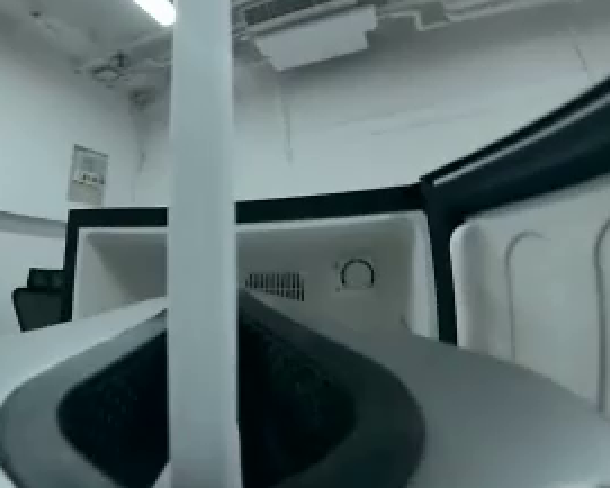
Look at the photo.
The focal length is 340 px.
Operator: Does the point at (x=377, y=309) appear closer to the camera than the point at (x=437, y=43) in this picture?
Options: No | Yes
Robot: Yes
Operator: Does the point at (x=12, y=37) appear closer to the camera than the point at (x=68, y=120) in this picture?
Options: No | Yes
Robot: Yes
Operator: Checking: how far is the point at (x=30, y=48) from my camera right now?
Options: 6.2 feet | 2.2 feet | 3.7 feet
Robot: 6.2 feet
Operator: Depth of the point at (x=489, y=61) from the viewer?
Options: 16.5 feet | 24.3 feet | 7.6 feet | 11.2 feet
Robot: 7.6 feet
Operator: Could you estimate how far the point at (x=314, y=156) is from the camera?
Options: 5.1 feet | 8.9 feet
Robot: 8.9 feet
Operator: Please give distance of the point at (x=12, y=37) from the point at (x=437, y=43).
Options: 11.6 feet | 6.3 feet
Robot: 11.6 feet
